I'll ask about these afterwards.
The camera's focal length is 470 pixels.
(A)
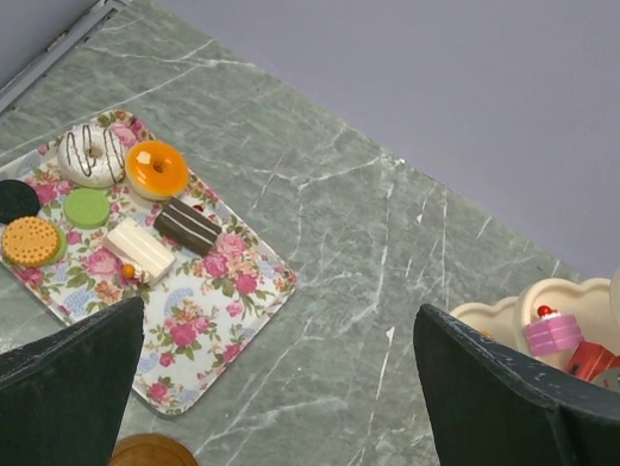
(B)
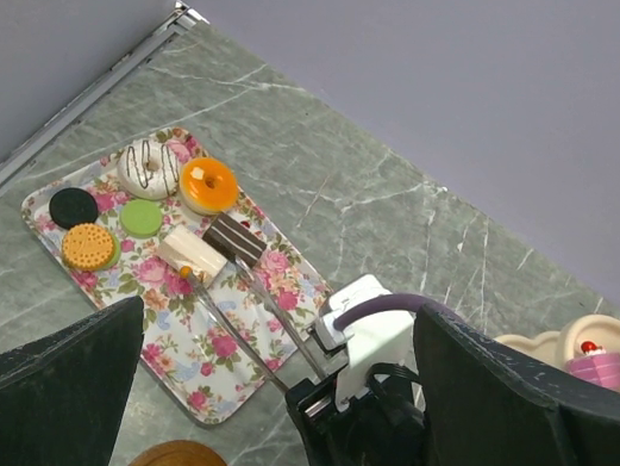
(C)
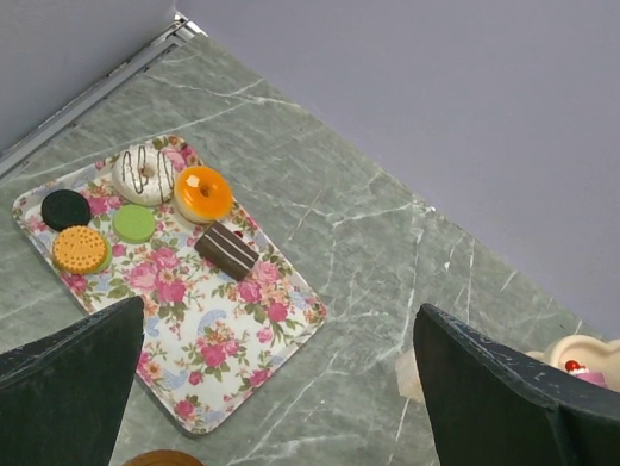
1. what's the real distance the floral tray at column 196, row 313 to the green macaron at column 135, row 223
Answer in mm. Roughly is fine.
118
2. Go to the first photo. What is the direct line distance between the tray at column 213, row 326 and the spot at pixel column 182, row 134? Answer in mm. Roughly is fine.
246
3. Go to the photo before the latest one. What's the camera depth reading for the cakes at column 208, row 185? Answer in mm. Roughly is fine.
534
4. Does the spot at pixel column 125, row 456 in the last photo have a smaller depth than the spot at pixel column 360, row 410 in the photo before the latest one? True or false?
false
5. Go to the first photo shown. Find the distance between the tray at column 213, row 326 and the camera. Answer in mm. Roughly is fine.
484
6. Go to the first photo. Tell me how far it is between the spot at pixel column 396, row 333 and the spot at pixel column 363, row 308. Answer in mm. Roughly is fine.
54
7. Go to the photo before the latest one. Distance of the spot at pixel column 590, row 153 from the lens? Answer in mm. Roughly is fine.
625
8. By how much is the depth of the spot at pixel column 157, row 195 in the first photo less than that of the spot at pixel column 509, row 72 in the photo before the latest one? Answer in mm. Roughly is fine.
96
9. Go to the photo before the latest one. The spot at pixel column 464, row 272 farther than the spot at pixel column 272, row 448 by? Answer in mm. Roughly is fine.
220
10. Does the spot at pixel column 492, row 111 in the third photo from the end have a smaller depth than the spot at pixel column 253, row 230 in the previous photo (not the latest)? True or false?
false
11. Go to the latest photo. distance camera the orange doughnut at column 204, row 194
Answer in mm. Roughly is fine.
533
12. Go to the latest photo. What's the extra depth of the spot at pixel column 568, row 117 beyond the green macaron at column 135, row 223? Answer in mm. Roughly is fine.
101
